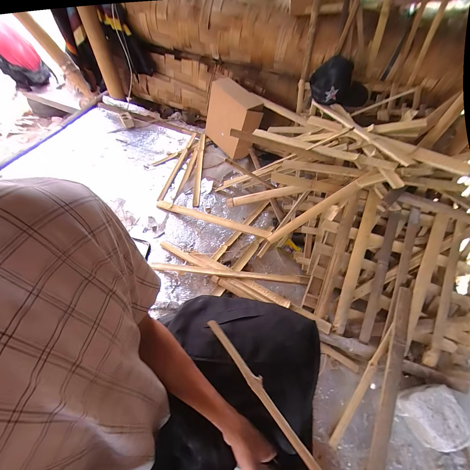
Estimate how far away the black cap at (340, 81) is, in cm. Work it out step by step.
Endpoints: (310, 88), (366, 88)
Physical size ≈ 22.7 cm
Size in pixels = 366 - 310 = 56 px
Focal length ≈ 210 px
Distance from the camera = focal length · physical size / size in pixels = 210 · 22.7 / 56 = 85.1 cm
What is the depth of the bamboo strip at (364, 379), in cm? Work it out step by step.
Endpoints: (393, 325), (331, 446)
Physical size ≈ 37.4 cm
Size in pixels = √((393 - 331)² + (446 - 325)²) = 136 px
Distance from the camera = focal length · physical size / size in pixels = 210 · 37.4 / 136 = 57.8 cm
